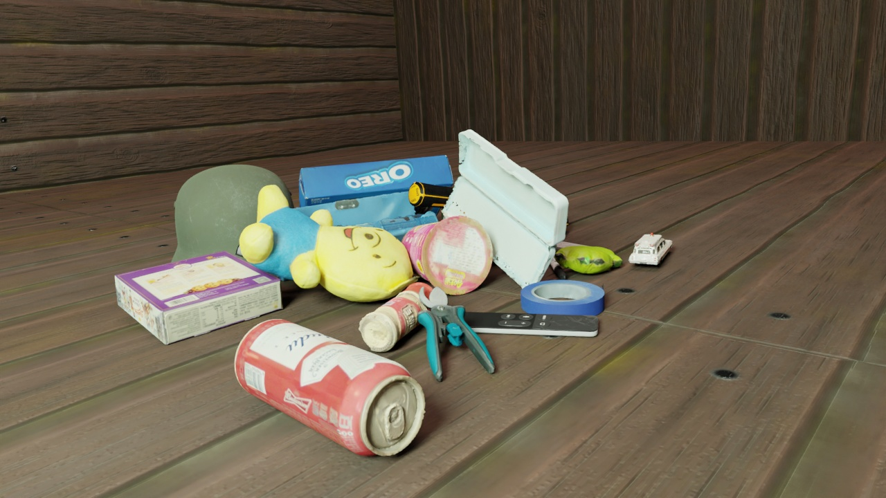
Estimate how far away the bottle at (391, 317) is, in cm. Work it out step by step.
Edges: (361, 336), (432, 288)
True size ≈ 8.9 cm
Size in the image = √((432 - 361)² + (336 - 288)²) = 86 px
Focal length ≈ 640 px
Distance from the camera = focal length × true size / size in the image = 640 × 8.9 / 86 = 66.2 cm
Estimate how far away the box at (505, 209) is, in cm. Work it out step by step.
Edges: (458, 158), (566, 235)
True size ≈ 16.6 cm
Size in the image = √((566 - 458)² + (235 - 158)²) = 133 px
Distance from the camera = focal length × true size / size in the image = 640 × 16.6 / 133 = 79.9 cm
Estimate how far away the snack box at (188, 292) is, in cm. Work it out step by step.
Edges: (126, 312), (277, 278)
True size ≈ 18.5 cm
Size in the image = √((277 - 126)² + (312 - 278)²) = 155 px
Distance from the camera = focal length × true size / size in the image = 640 × 18.5 / 155 = 76.4 cm
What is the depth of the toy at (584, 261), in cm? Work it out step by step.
Edges: (555, 257), (622, 263)
True size ≈ 9.0 cm
Size in the image = √((622 - 555)² + (263 - 257)²) = 67 px
Distance from the camera = focal length × true size / size in the image = 640 × 9.0 / 67 = 86.0 cm
